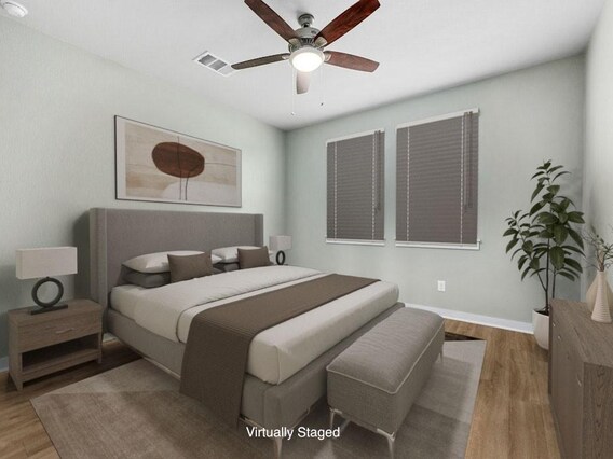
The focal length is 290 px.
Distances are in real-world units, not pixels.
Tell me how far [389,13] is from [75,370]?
388 cm

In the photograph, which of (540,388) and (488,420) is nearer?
(488,420)

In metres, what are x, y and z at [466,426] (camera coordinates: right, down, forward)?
(0.96, 1.19, 1.81)

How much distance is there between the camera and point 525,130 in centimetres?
334

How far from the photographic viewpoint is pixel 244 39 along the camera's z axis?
2638 mm

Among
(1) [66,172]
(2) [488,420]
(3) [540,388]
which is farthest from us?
(1) [66,172]

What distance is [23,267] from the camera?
2.04 m

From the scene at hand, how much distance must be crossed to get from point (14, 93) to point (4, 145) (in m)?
0.46

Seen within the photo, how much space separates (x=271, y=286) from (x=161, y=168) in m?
1.96

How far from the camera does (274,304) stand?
7.10 feet

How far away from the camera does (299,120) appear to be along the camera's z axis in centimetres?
477

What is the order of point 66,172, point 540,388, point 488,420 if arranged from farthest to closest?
point 66,172
point 540,388
point 488,420

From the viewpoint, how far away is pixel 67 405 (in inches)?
73.8

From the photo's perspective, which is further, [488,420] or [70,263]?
[70,263]

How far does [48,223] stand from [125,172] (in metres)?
0.87

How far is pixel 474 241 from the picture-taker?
11.9 ft

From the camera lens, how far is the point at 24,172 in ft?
7.86

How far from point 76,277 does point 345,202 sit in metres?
3.55

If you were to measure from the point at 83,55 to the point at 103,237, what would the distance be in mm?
1809

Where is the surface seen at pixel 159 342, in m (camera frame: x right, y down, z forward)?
(-1.12, 0.85, 2.16)

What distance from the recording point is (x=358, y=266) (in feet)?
15.0

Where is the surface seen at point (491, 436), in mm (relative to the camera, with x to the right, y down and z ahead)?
(1056, 1191, 1730)

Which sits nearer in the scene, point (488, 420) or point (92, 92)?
point (488, 420)
